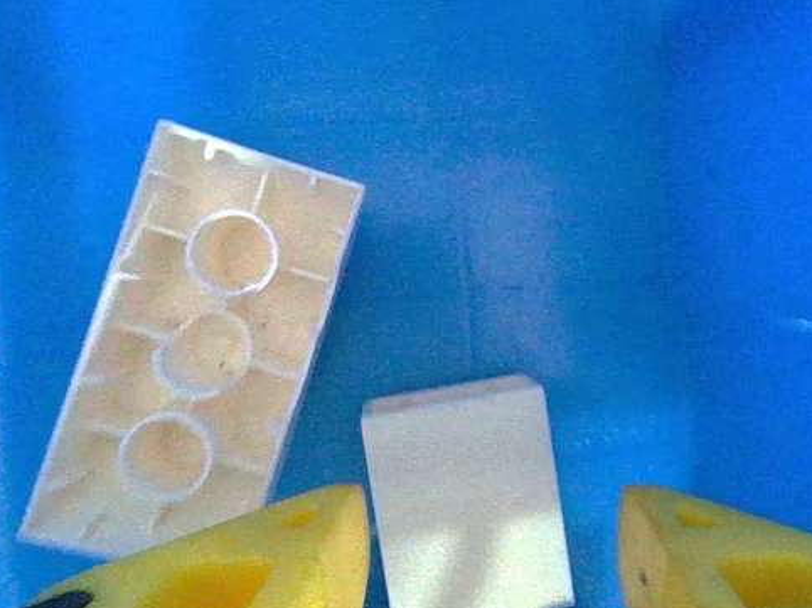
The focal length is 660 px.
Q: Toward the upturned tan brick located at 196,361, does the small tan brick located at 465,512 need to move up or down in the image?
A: up
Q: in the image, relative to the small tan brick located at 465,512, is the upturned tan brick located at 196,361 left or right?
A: left
